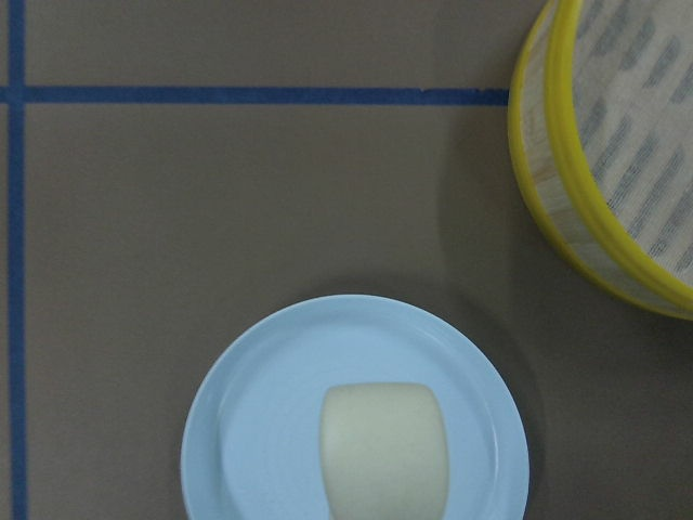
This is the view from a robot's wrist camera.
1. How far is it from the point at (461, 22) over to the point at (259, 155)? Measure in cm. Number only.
14.0
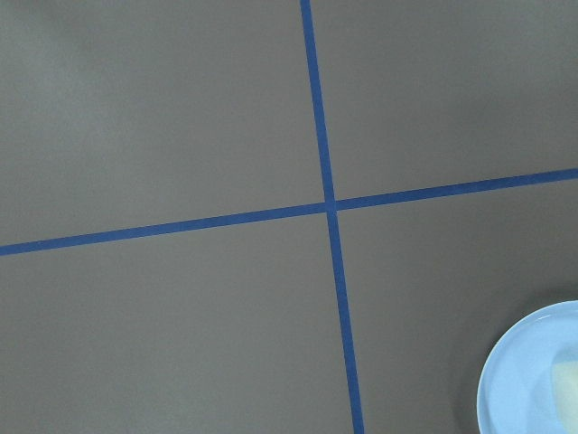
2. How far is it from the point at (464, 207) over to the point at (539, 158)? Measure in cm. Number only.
8.4
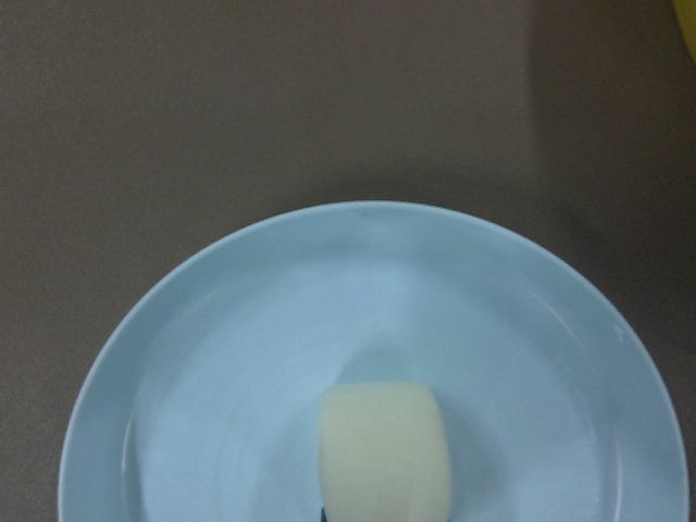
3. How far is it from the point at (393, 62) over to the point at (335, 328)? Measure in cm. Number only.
8.8
